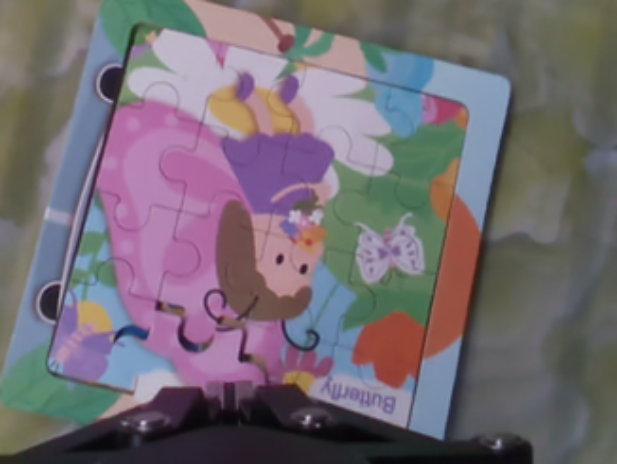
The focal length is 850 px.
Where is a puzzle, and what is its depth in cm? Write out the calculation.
Location: (260, 260)
Endpoints: (81, 189), (473, 265)
Size in pixels = √((473 − 81)² + (265 − 189)²) = 399 px
Actual size ≈ 13.8 cm
Distance from the camera = focal length × actual size / size in pixels = 850 × 13.8 / 399 = 29.4 cm
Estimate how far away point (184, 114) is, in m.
0.29
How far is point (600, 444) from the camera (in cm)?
30.1
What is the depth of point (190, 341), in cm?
28.8
